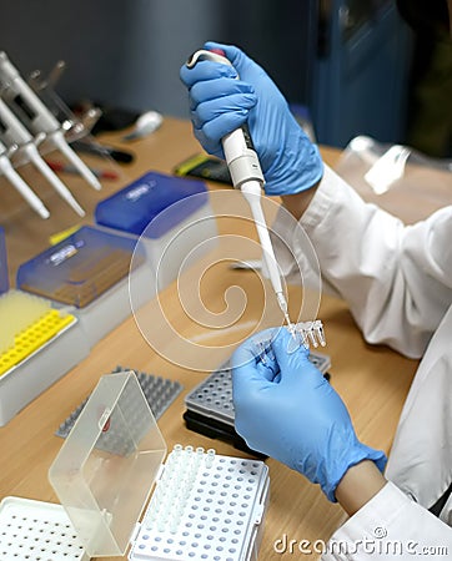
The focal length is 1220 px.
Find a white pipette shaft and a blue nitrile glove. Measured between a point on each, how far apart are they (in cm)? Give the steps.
White pipette shaft: at (247, 183), depth: about 103.8 cm
Blue nitrile glove: at (295, 413), depth: about 100.5 cm
Offset in the image plane: about 19.5 cm
Depth offset = 103.8 - 100.5 = 3.3 cm
Total distance = sqrt(offset in the image plane^2 + depth offset^2) = sqrt(19.5^2 + 3.3^2) = 19.8 cm
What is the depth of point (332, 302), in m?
1.325
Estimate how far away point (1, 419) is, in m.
1.146
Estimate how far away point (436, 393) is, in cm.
109.1
